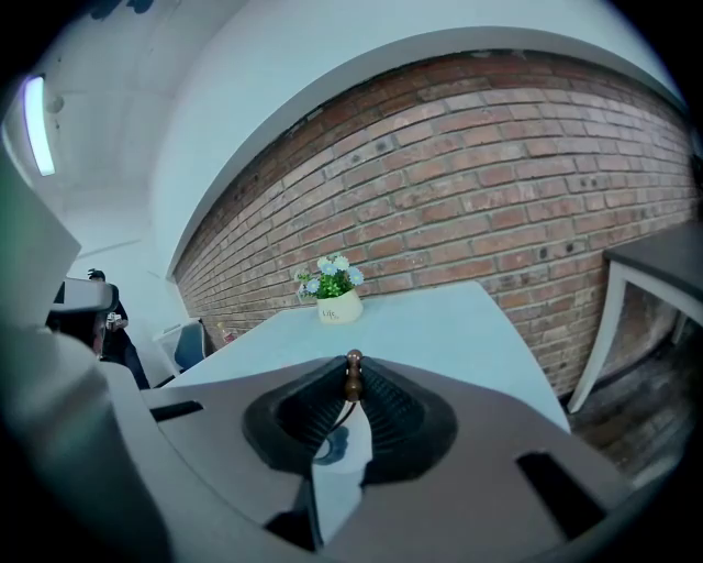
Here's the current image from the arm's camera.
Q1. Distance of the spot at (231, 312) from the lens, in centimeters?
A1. Somewhere near 104.5 centimeters.

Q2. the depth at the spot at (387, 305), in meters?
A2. Depth: 0.459 meters.

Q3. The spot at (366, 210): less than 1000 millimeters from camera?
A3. yes

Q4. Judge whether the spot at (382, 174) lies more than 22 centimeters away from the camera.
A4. yes

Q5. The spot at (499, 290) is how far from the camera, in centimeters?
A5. Maybe 38.3 centimeters.

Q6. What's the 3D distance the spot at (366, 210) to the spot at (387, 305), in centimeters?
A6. Close to 28.7 centimeters.

